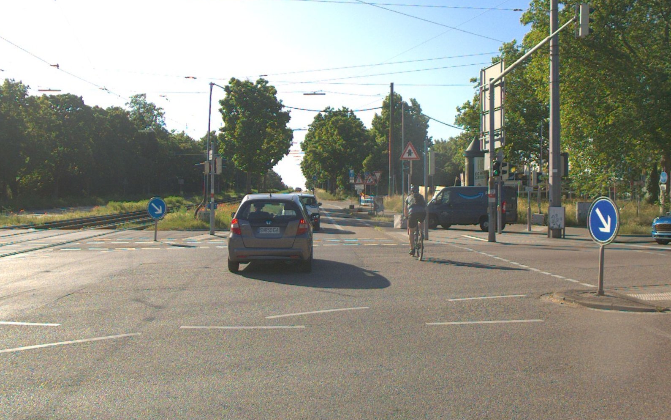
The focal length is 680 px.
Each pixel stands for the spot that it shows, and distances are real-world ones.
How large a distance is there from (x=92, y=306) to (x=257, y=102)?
39.1 metres

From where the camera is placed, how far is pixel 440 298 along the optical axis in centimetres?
967

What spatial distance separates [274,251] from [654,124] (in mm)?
33924

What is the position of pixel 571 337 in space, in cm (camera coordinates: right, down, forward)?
(247, 127, 724)

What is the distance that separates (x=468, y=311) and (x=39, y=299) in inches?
231

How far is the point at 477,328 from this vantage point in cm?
761

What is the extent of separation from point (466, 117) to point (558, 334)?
205 ft

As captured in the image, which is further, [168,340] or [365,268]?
[365,268]

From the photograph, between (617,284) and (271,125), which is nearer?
(617,284)

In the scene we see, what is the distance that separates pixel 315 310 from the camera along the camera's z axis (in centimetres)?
861

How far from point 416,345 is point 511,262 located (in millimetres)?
9303

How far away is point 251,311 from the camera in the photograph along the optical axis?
341 inches

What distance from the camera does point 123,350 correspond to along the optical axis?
21.4 feet

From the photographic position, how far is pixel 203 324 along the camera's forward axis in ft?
25.3

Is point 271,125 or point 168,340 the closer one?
point 168,340

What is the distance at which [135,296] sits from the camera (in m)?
9.77

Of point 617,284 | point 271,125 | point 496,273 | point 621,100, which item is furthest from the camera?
point 271,125

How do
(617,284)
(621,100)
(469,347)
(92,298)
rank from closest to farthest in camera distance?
1. (469,347)
2. (92,298)
3. (617,284)
4. (621,100)

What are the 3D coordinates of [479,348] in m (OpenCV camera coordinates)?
(1.44, 1.32, 6.91)

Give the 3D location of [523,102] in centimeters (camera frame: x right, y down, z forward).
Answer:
(1805, -984, 6549)

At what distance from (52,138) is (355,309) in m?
67.9

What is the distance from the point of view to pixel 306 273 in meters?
12.9

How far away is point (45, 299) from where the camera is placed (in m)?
9.46
